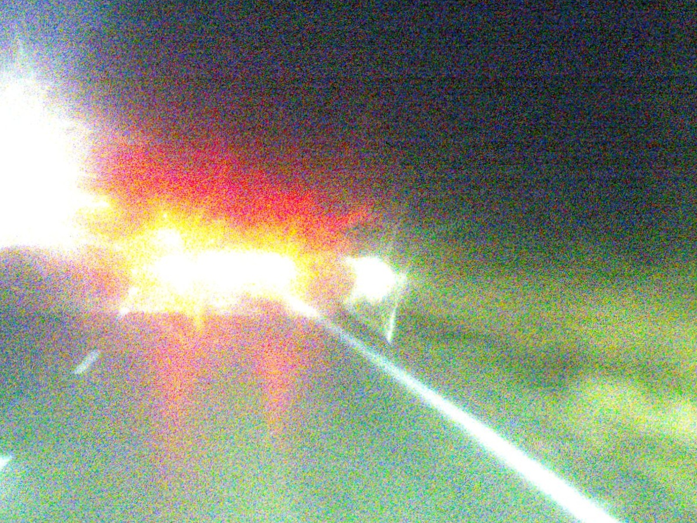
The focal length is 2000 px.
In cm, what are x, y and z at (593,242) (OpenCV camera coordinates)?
(466, -37, 3833)

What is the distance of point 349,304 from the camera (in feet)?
96.6

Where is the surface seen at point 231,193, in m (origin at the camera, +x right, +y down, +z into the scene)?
(-1.72, -1.00, 29.44)

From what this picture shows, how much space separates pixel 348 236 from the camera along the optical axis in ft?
96.8

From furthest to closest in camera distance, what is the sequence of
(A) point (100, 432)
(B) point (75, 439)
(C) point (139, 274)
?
1. (C) point (139, 274)
2. (A) point (100, 432)
3. (B) point (75, 439)

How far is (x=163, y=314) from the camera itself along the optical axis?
29.3 meters

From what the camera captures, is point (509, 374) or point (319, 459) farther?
point (509, 374)

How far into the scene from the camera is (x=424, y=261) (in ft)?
119

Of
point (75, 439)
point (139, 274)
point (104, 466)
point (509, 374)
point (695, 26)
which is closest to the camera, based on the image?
point (104, 466)

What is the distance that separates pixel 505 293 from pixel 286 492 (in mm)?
21069

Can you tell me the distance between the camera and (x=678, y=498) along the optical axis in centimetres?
1079

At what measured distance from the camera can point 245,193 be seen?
2947cm

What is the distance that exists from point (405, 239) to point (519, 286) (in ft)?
14.0

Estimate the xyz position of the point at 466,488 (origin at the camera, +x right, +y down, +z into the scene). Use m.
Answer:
(0.71, 1.35, 12.06)

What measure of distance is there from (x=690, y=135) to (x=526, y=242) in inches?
748

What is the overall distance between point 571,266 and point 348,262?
5023 mm

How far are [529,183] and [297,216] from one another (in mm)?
15184

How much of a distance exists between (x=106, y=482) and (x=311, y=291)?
683 inches

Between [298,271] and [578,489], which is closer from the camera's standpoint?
[578,489]

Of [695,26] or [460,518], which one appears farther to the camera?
[695,26]

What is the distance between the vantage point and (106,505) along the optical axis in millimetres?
11213

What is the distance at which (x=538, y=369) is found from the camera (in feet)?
62.4

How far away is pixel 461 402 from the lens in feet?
56.8
